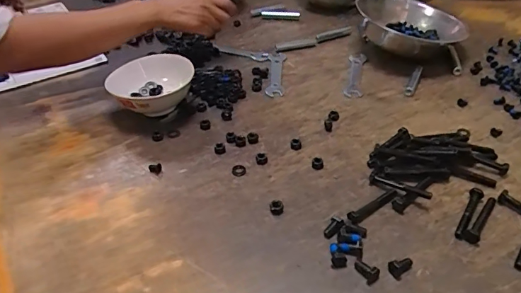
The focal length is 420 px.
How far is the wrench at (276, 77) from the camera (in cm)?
77.1
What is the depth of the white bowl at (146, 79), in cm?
67.9
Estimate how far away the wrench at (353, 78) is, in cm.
77.0
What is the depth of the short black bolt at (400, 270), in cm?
44.9
